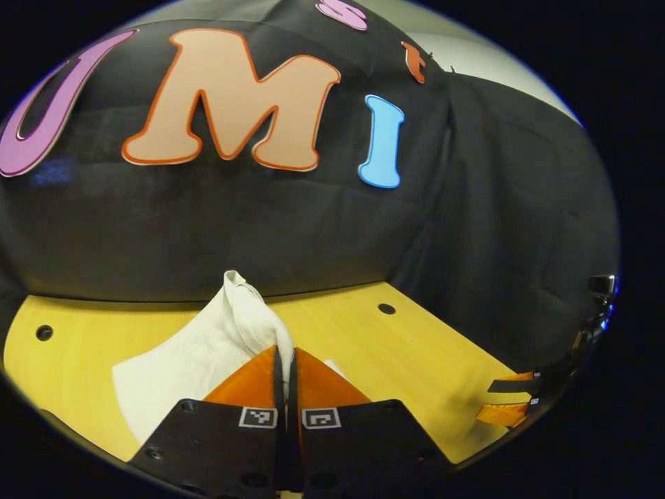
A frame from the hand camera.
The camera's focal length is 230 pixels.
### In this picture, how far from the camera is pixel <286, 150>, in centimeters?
Approx. 34.2 cm

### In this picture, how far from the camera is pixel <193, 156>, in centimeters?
Approx. 25.5 cm

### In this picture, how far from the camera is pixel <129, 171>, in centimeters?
Approx. 20.2 cm

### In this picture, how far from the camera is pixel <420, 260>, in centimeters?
Approx. 88.8 cm

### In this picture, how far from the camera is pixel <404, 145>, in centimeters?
Approx. 56.3 cm

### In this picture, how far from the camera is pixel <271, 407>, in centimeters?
Approx. 6.6 cm

